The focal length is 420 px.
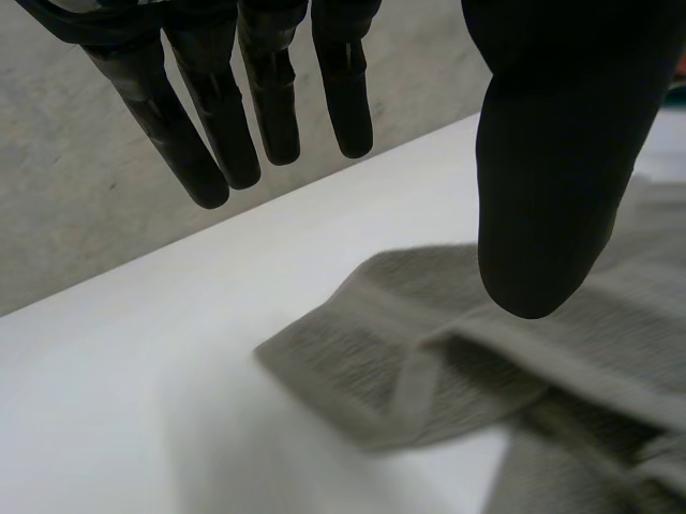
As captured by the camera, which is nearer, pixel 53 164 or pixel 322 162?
pixel 53 164

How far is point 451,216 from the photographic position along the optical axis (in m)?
0.512

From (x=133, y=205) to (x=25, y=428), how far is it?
29.4 centimetres

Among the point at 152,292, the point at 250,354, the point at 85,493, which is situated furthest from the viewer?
the point at 152,292

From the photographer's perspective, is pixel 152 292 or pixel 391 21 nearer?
pixel 152 292

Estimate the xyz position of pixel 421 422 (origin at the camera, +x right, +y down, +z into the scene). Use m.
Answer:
(0.055, 0.114, 0.296)

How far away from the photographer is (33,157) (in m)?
0.486

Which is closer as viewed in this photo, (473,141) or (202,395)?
(202,395)

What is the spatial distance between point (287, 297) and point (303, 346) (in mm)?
77

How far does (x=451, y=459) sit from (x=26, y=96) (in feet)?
1.842

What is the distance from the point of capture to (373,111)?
695 mm

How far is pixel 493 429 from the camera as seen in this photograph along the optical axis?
282 millimetres

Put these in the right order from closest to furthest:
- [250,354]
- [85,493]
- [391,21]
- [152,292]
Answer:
[85,493], [250,354], [152,292], [391,21]

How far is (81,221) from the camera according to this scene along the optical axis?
531 millimetres

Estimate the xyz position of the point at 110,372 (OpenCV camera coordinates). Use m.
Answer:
(-0.222, 0.107, 0.398)

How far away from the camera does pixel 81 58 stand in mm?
478

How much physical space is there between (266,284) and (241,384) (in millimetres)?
136

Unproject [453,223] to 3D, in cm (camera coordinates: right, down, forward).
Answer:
(13.0, -4.4, 49.9)

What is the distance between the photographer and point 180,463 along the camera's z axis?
0.996 ft

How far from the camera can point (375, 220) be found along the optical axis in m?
0.537

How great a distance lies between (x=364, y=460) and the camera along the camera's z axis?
28.1 cm

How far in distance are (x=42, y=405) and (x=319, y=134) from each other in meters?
0.495

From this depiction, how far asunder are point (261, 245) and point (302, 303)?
0.141 metres
